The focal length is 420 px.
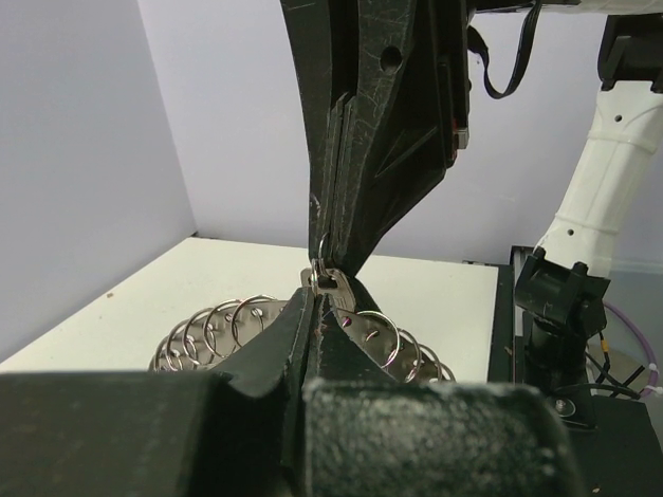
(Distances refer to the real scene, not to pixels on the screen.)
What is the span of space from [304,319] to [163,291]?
74.7 cm

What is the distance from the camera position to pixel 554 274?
448 mm

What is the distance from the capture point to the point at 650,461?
39.9 cm

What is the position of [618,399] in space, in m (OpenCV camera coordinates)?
(0.324, 0.170, 0.466)

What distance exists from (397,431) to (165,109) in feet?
3.347

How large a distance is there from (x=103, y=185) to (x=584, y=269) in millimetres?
797

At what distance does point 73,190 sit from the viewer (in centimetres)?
73.1

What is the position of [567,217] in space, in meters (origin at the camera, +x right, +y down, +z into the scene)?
(0.249, -0.033, 0.437)

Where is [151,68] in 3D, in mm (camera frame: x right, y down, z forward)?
(-381, -382, 874)

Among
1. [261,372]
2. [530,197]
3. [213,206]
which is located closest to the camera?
[261,372]

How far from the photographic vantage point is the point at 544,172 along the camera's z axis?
70.4cm

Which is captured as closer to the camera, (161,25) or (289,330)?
(289,330)

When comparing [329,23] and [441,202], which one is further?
[441,202]

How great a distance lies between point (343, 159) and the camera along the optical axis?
0.160 metres

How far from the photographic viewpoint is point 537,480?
2.9 cm

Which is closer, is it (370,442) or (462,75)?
(370,442)

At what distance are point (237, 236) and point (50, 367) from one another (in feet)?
1.625

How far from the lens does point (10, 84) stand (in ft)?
2.033

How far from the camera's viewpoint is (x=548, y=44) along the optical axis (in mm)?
621

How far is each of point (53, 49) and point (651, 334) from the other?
100.2 centimetres

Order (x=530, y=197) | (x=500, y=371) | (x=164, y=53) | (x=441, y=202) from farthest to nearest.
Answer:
1. (x=164, y=53)
2. (x=441, y=202)
3. (x=530, y=197)
4. (x=500, y=371)

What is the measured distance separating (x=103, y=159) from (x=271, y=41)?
0.387 meters

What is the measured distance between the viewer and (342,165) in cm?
16.1
